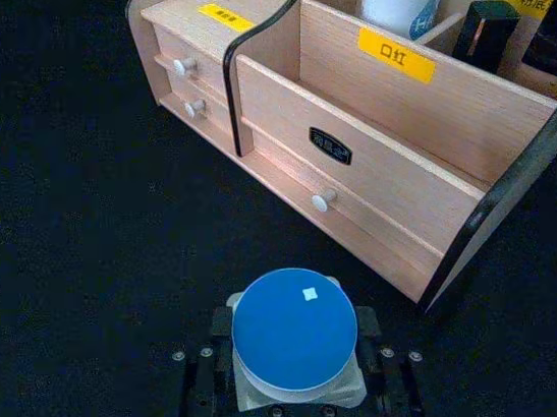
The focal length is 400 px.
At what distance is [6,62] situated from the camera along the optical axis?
0.409 m

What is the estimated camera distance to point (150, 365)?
0.721 ft

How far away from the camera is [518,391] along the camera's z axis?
20.5cm

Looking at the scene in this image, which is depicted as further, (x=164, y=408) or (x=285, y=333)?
(x=285, y=333)

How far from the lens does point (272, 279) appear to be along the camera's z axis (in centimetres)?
15.8

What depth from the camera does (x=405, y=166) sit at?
0.185 metres

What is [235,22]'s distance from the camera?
276mm

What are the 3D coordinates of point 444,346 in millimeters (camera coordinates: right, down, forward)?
(90, 75, 219)

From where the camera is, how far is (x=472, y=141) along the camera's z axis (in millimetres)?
218

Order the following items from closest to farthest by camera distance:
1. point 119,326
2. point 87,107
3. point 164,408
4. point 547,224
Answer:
1. point 164,408
2. point 119,326
3. point 547,224
4. point 87,107

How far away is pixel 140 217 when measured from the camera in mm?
281

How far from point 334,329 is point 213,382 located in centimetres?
4.8

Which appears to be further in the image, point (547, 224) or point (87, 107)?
point (87, 107)

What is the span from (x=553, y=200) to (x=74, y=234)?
0.329 meters

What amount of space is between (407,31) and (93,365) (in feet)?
0.849

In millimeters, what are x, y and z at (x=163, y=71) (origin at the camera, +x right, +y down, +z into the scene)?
(-97, -115, 332)

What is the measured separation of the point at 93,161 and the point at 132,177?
0.135ft

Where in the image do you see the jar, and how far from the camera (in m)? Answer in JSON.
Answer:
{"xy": [295, 333], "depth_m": 0.148}
